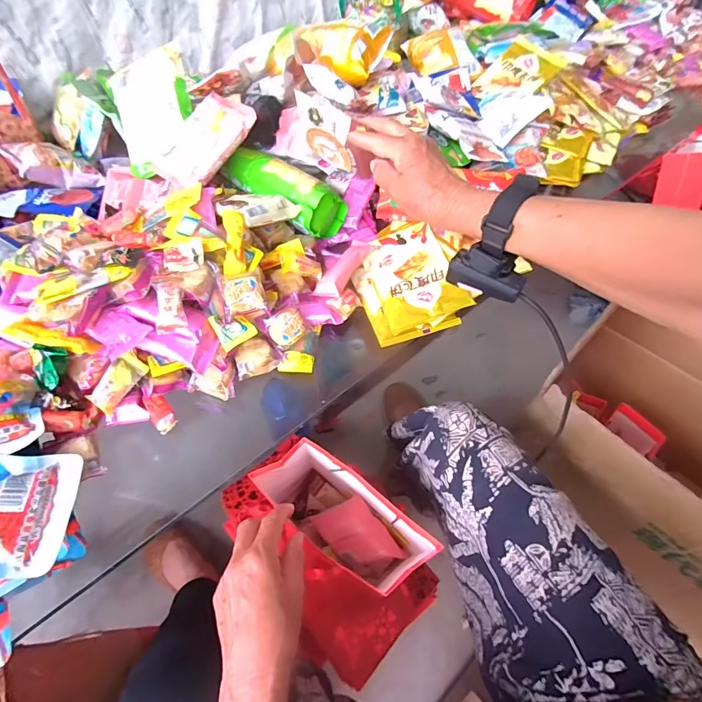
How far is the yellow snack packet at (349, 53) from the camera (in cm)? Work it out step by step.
Edge pixels: (293, 39), (391, 39)
Actual size ≈ 14.1 cm
Apparent size = 391 - 293 = 98 px
Focal length ≈ 390 px
Depth = focal length * actual size / apparent size = 390 * 14.1 / 98 = 56.1 cm
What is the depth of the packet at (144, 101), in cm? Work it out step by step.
Edge pixels: (126, 66), (157, 174)
Actual size ≈ 15.7 cm
Apparent size = sqrt((157 - 126)^2 + (174 - 66)^2) = 112 px
Depth = focal length * actual size / apparent size = 390 * 15.7 / 112 = 54.7 cm
